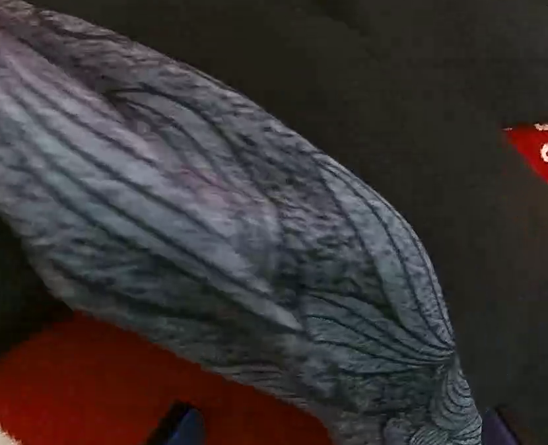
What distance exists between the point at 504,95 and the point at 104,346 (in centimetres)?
21.4

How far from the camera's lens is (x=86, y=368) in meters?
0.118

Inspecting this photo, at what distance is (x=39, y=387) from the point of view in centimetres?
11.1

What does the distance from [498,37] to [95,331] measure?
0.238 m

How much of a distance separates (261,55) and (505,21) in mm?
161

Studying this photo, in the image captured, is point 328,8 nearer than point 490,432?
No

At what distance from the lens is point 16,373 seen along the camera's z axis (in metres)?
0.110

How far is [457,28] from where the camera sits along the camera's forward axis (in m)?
0.178

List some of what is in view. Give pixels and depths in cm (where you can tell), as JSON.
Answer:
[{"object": "bunched grey waistband", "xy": [205, 216]}, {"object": "flat pants", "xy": [271, 65], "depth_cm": 13.3}]

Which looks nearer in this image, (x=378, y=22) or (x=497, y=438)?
(x=497, y=438)

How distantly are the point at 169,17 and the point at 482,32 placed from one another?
15.9 cm

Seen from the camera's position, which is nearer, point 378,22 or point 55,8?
point 55,8

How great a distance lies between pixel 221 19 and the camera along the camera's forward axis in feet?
0.445

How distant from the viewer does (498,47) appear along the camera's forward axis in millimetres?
186

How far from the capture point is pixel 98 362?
12.0cm

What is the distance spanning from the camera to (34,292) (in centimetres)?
10.8

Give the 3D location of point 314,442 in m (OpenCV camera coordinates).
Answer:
(0.013, 0.079, 0.132)

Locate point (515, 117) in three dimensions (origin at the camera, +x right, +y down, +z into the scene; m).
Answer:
(0.123, -0.061, 0.184)
